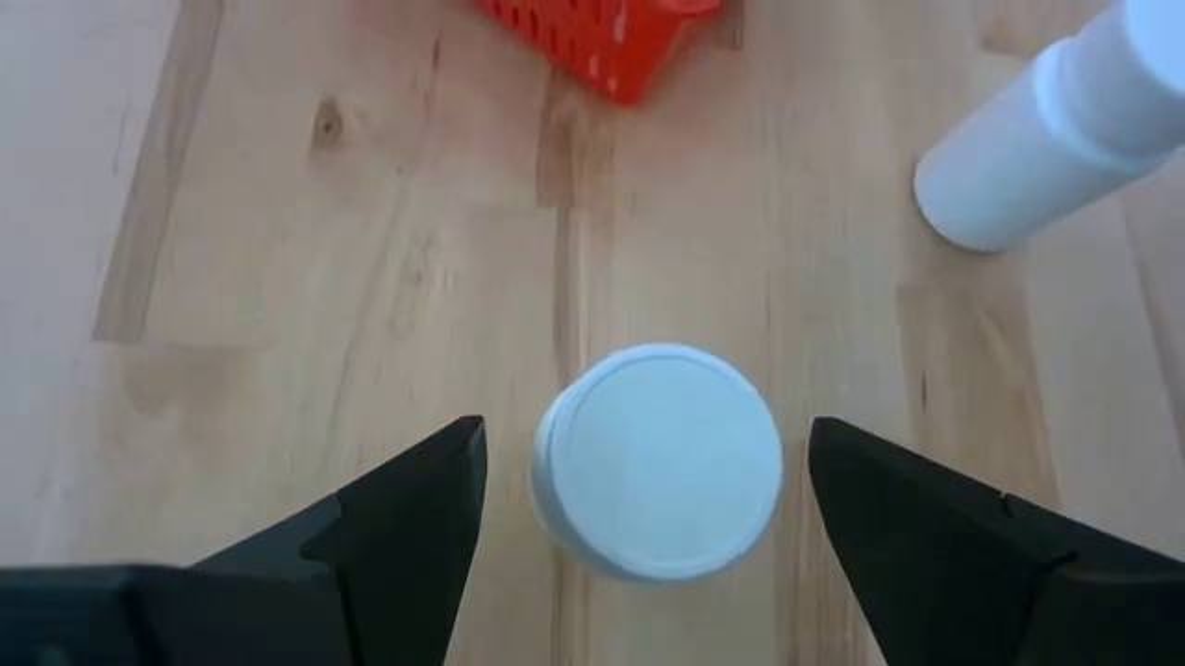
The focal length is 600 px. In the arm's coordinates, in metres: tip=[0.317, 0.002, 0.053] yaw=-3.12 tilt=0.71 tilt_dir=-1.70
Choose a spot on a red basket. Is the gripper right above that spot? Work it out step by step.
Red basket: at (611, 39)
Where the gripper would land: (653, 443)
Offset right in the image ≈ -0.005 m
Offset up in the image ≈ 0.107 m
Image right, in the arm's axes = (cos(yaw), sin(yaw)) = (cos(-3.12), sin(-3.12)) = (-1.000, -0.022)
Image up, in the arm's axes = (-sin(yaw), cos(yaw)) = (0.022, -1.000)
Move = offset right × image right + offset up × image up = -0.005 × (-1.000, -0.022) + 0.107 × (0.022, -1.000) = (0.007, -0.107) m
New position = tip + move = (0.317, 0.002) + (0.007, -0.107) = (0.324, -0.105) m
Distance to move = √(0.007² + (-0.107)²) = 0.107 m
Lined up (within 0.02 m)? 0.107 ≥ 0.02, so no
